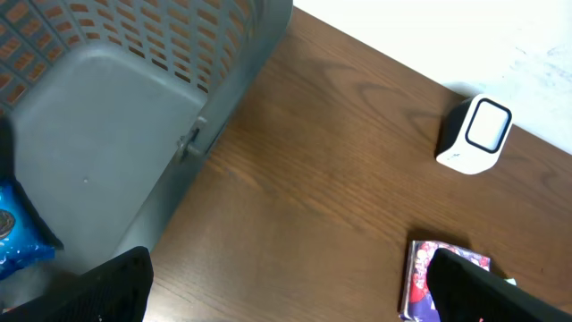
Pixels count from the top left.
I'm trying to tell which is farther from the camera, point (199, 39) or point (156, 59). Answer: point (156, 59)
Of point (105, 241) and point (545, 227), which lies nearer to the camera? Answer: point (105, 241)
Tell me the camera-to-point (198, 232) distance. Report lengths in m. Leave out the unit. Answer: 0.416
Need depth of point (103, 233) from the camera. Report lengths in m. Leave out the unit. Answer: 0.362
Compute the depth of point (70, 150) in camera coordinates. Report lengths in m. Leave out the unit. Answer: 0.376
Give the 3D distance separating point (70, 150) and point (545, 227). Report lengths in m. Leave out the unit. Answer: 0.829
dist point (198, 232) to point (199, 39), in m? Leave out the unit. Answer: 0.256
